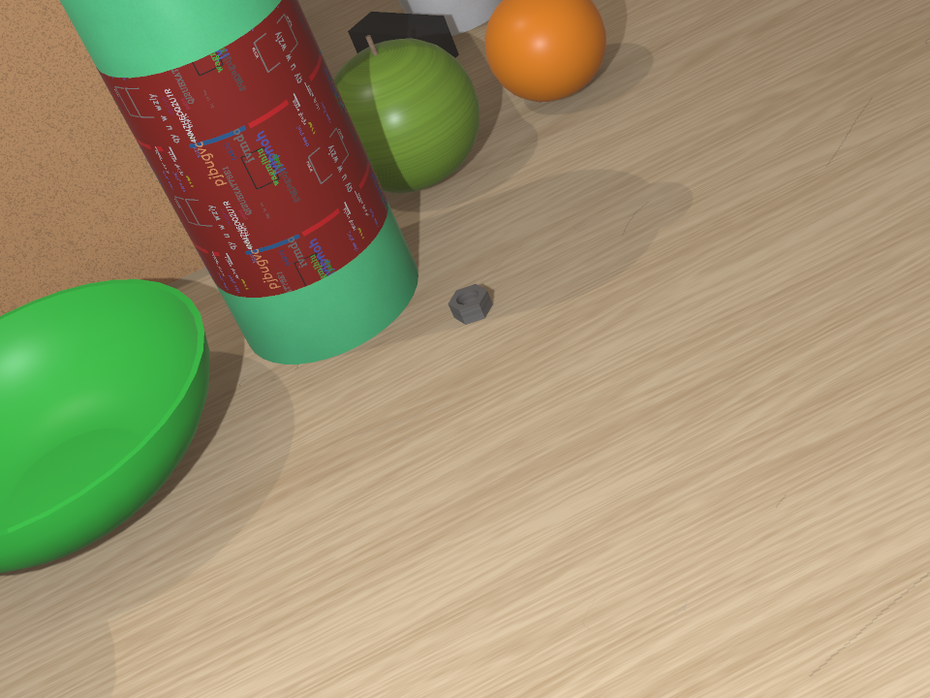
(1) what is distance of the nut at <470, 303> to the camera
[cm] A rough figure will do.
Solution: 68
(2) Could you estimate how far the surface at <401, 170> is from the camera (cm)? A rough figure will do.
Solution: 75
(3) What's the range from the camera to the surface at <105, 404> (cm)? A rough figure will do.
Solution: 72
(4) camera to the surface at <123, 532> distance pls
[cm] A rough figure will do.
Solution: 66
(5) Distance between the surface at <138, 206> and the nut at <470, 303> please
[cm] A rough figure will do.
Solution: 20
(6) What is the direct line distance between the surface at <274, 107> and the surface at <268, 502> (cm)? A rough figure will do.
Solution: 16
